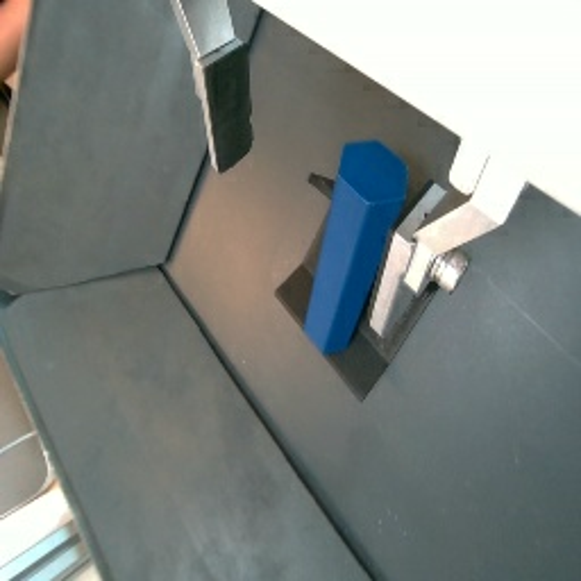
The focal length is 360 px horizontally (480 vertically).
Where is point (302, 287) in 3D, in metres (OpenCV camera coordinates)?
(0.020, -0.003, 0.373)

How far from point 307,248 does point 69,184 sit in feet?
1.02

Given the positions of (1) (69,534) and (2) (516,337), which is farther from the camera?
(1) (69,534)

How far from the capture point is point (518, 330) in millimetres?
291

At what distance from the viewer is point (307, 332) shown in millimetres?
343

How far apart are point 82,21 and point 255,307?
0.987 ft

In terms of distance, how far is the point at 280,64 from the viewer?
0.39 m

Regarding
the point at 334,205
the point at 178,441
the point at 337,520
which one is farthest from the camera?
the point at 178,441

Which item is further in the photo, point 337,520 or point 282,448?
point 282,448

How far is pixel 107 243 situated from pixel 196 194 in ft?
0.44

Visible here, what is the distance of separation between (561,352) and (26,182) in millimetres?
584

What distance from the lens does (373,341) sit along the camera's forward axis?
35.0 centimetres

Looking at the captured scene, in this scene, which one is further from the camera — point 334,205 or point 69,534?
point 69,534

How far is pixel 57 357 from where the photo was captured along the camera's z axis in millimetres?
461

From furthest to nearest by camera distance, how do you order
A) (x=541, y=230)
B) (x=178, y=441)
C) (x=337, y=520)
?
1. (x=178, y=441)
2. (x=337, y=520)
3. (x=541, y=230)

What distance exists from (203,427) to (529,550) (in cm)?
33.3

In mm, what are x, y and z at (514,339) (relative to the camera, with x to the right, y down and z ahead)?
(192, 31, 293)

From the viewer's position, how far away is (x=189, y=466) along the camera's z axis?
0.41 m

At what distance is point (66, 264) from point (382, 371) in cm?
43.0

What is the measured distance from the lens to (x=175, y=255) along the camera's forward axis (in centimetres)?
49.4

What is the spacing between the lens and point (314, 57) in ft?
1.20

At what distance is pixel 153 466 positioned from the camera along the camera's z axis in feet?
1.34

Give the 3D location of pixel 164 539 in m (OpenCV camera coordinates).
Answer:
(-0.130, 0.203, 0.382)
